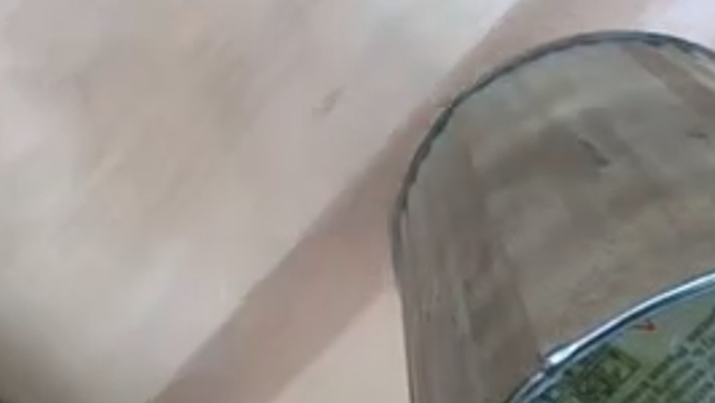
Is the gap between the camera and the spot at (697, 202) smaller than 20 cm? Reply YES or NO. YES
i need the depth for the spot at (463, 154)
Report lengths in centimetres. 13.7 cm
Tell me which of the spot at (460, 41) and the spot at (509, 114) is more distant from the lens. The spot at (460, 41)
